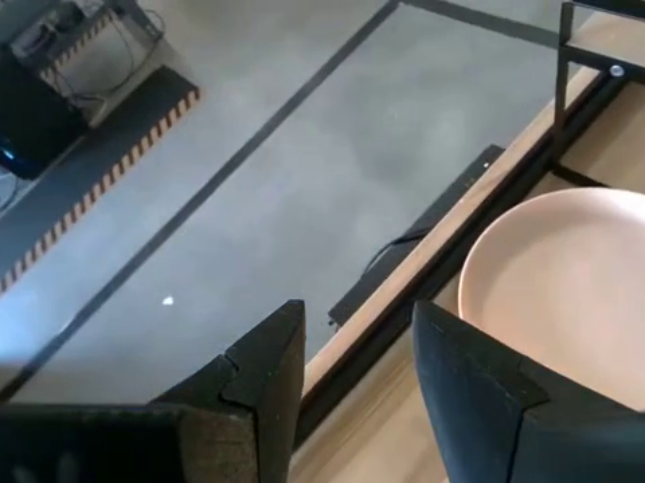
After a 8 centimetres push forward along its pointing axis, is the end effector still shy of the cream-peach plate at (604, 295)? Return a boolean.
true
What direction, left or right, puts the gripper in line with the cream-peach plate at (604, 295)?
right
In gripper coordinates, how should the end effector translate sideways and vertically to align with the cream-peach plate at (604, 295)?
right by 19.9 centimetres and down by 9.1 centimetres
